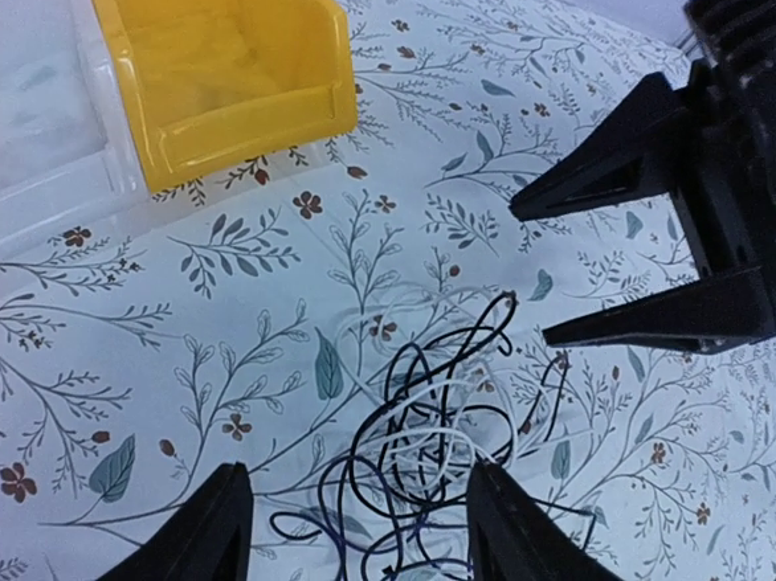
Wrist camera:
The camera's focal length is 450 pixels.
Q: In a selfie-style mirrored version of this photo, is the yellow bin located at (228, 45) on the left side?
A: No.
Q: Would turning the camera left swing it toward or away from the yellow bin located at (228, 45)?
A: Toward.
